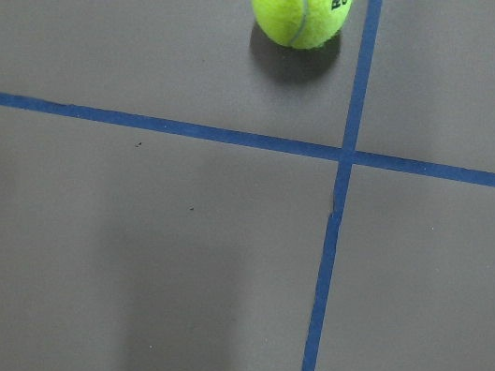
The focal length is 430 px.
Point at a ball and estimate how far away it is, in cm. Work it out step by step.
Position in the image: (298, 23)
Edges: (259, 24), (342, 24)
Size in the image = 342 - 259 = 83 px
Physical size ≈ 5.6 cm
Distance = focal length * physical size / size in the image = 430 * 5.6 / 83 = 29.0 cm
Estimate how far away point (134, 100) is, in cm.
33.7
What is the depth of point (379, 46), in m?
0.325
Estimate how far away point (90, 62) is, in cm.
33.8
